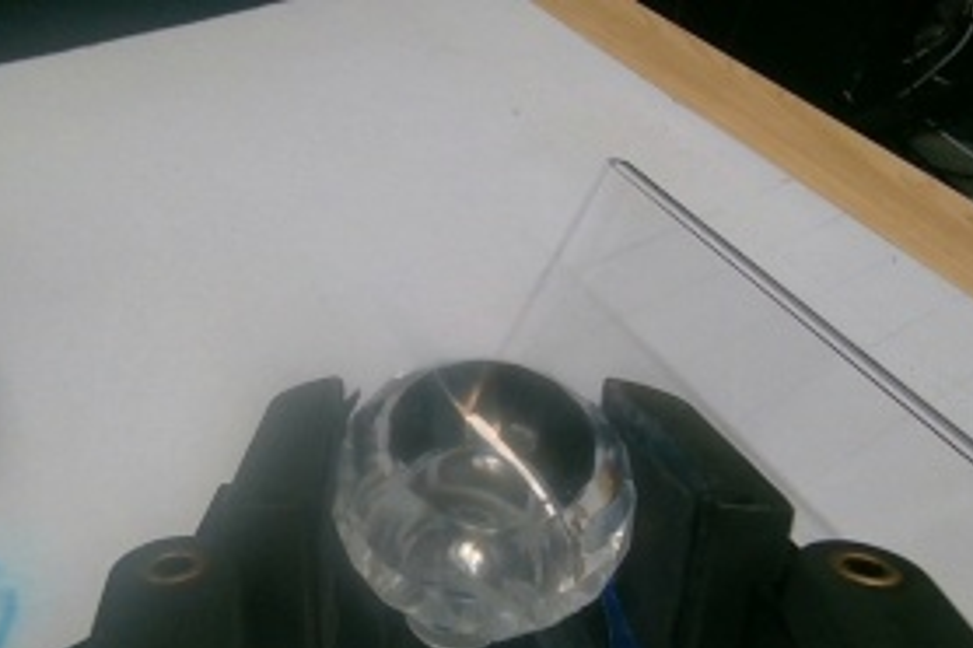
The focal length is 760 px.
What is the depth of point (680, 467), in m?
0.083
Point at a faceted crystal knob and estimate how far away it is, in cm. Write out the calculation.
Location: (488, 565)
Edges: (344, 546), (626, 451)
Apparent span = √((626 − 344)² + (546 − 451)²) = 298 px
Real span ≈ 3.4 cm
Depth = focal length × real span / apparent span = 760 × 3.4 / 298 = 8.7 cm
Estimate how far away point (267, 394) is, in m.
0.265
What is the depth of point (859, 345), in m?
0.294
